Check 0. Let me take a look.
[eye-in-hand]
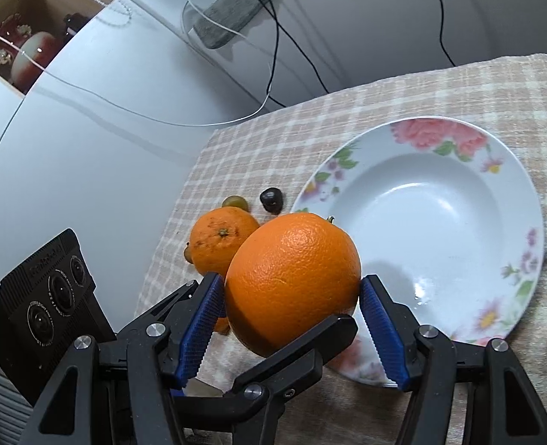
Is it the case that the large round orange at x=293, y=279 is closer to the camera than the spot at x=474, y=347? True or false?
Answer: false
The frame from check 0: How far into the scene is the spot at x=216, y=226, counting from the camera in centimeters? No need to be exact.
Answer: roughly 23 cm
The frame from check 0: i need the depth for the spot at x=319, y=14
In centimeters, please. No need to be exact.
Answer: roughly 33 cm
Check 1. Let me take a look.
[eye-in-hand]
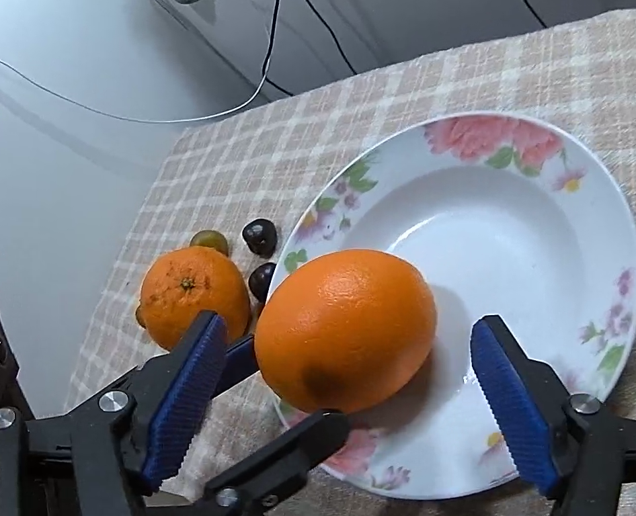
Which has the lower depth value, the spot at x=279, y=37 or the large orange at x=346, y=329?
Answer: the large orange at x=346, y=329
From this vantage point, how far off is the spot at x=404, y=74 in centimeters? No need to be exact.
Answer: roughly 29 cm
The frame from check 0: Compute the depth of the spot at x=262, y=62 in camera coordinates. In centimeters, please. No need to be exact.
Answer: roughly 49 cm
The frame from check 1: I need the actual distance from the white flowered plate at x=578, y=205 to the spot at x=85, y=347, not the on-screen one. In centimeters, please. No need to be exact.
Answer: roughly 51 cm
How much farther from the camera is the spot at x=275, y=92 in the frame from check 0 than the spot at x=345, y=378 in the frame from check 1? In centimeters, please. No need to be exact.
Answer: 42 cm
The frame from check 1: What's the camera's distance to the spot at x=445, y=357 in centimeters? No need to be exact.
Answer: roughly 17 cm
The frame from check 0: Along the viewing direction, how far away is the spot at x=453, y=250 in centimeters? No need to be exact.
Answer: roughly 13 cm
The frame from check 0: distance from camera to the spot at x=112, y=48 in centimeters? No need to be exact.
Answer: roughly 37 cm
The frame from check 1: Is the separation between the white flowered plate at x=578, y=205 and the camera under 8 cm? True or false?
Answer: false
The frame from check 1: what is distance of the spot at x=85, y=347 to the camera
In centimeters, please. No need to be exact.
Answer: roughly 44 cm
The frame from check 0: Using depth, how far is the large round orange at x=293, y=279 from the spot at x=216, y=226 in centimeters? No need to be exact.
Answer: roughly 14 cm
